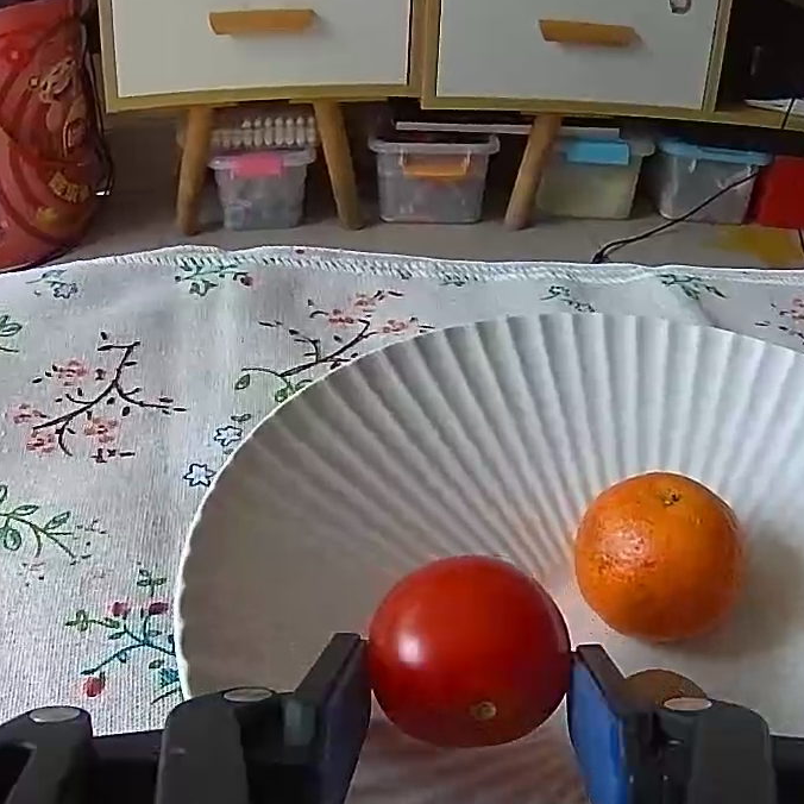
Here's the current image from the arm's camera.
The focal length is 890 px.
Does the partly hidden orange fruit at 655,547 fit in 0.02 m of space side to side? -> no
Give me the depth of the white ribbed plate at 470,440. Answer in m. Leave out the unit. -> 0.237
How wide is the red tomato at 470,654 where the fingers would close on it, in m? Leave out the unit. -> 0.034
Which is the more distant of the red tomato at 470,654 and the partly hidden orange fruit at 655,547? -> partly hidden orange fruit
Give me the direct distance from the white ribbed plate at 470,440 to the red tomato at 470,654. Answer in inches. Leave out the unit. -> 4.1
